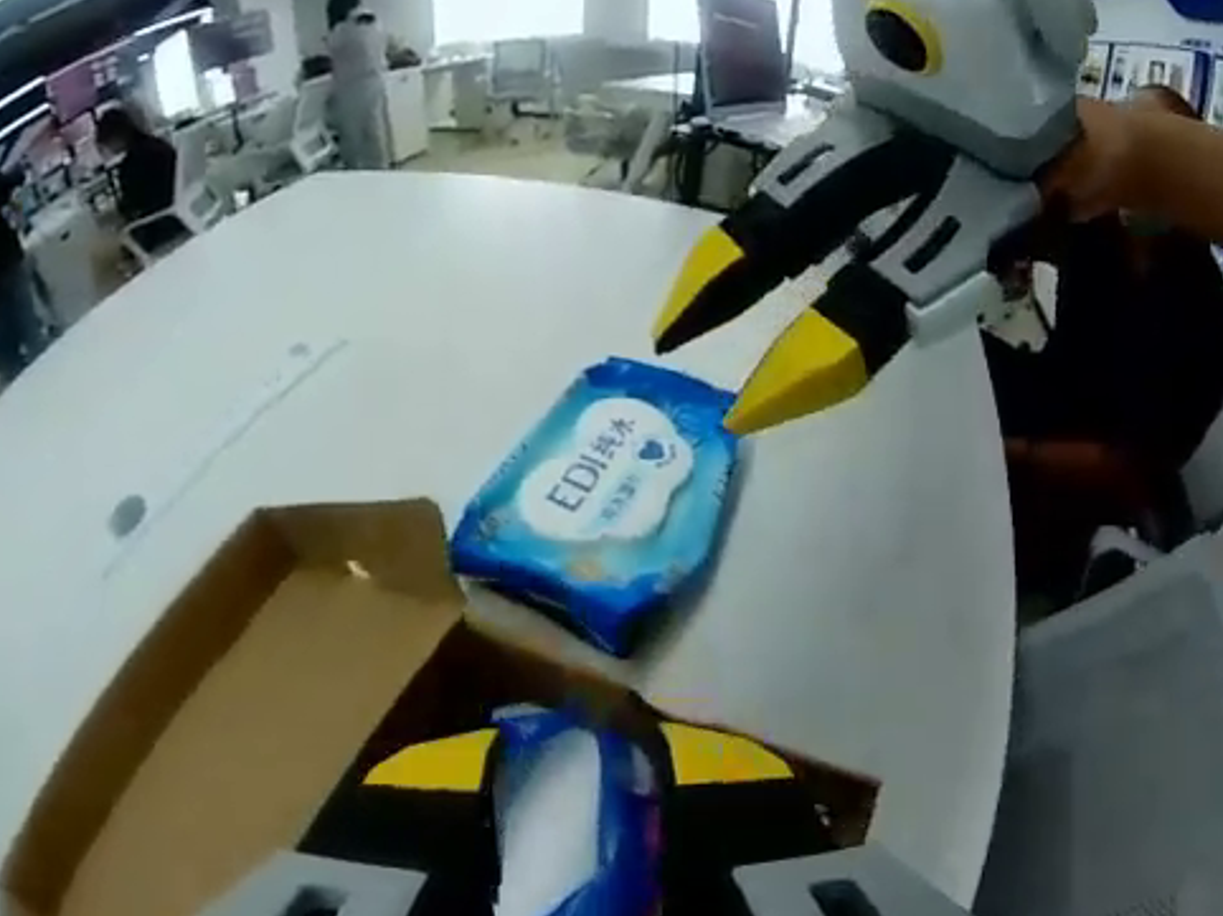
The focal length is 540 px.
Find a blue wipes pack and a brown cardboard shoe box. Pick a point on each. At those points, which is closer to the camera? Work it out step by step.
Blue wipes pack: pixel (592, 526), depth ≈ 26.0 cm
Brown cardboard shoe box: pixel (320, 650), depth ≈ 19.7 cm
Compare the depths: 19.7 < 26.0
Closer: brown cardboard shoe box
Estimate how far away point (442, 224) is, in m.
0.60
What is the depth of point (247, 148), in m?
2.05
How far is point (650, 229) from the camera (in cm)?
58.4
